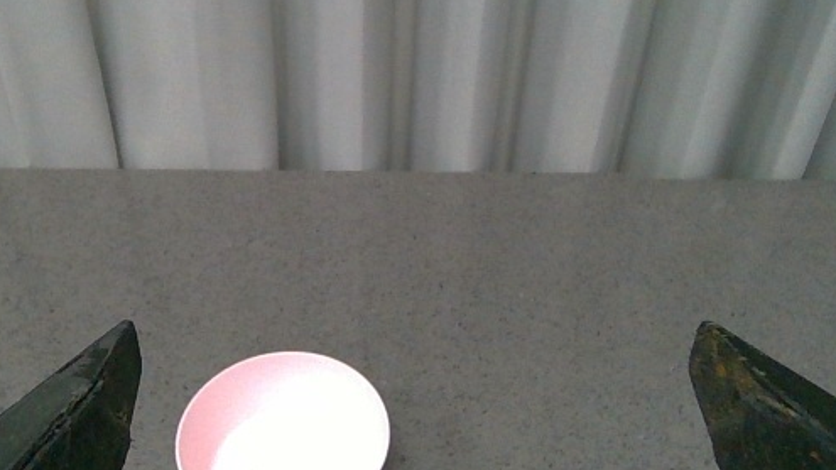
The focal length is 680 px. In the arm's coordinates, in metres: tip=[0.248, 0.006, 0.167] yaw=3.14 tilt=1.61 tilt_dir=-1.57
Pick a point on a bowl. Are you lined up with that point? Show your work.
Bowl: pixel (284, 440)
Going straight down, the gripper lands: below the image
Offset right in the image ≈ -0.053 m
Offset up in the image ≈ 0.229 m
Image right, in the arm's axes = (cos(yaw), sin(yaw)) = (cos(3.14), sin(3.14)) = (-1.000, 0.002)
Image up, in the arm's axes = (-sin(yaw), cos(yaw)) = (-0.002, -1.000)
Move = offset right × image right + offset up × image up = -0.053 × (-1.000, 0.002) + 0.229 × (-0.002, -1.000) = (0.053, -0.229) m
Goal = tip + move = (0.248, 0.006) + (0.053, -0.229) = (0.301, -0.223) m
Length of the move = √(0.053² + (-0.229)²) = 0.235 m
Lined up (within 0.02 m)? 0.235 ≥ 0.02, so no
